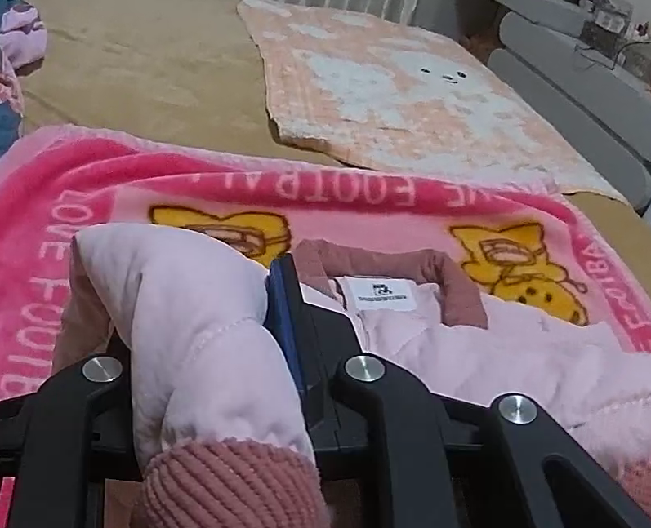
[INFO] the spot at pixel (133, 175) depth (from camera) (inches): 22.7
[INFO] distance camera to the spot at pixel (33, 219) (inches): 19.1
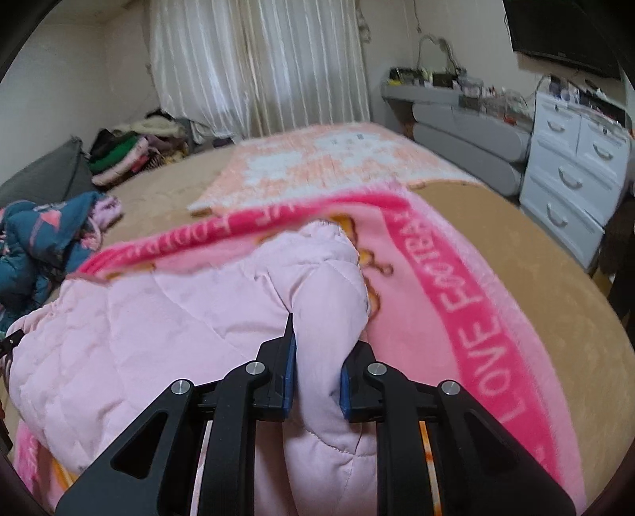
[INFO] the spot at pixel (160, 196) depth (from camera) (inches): 31.7
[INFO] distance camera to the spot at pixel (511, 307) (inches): 8.9
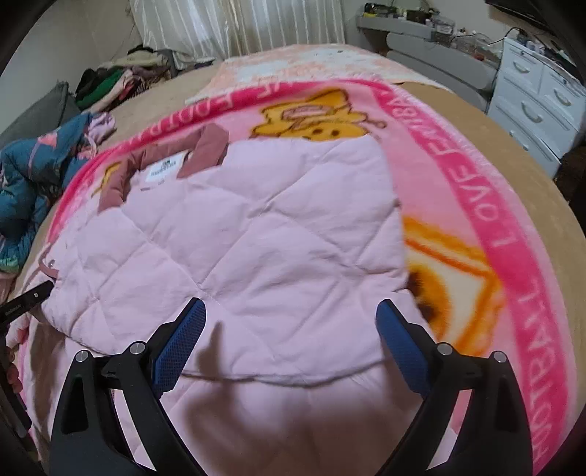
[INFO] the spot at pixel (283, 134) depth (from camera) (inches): 12.3
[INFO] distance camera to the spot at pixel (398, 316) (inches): 3.6
